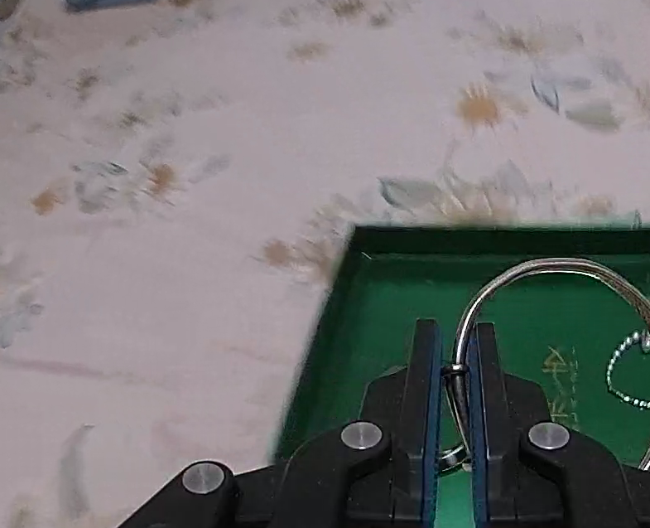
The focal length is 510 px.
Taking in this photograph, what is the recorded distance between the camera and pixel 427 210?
405 millimetres

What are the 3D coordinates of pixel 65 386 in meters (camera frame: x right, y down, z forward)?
(-0.225, 0.106, 0.385)

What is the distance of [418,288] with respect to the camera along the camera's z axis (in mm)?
359

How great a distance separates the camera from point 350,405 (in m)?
0.31

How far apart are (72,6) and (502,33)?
114.5 centimetres

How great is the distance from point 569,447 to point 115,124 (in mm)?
768

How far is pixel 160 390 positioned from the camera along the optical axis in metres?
0.36

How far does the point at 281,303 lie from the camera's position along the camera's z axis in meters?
0.38

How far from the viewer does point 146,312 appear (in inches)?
16.41

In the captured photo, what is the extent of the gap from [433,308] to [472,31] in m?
0.47

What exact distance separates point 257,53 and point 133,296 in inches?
18.52

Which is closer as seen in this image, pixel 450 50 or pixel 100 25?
pixel 450 50

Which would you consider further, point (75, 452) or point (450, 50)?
point (450, 50)

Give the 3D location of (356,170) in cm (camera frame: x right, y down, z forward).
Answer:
(2.9, -8.7, 47.0)

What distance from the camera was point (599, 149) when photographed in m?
0.40

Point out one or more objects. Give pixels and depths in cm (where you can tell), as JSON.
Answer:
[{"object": "plain silver hoop", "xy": [617, 283]}, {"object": "bed", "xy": [211, 216], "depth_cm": 48.1}]

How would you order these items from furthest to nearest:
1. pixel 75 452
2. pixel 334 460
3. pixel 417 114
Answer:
pixel 417 114
pixel 75 452
pixel 334 460

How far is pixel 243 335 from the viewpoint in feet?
1.22
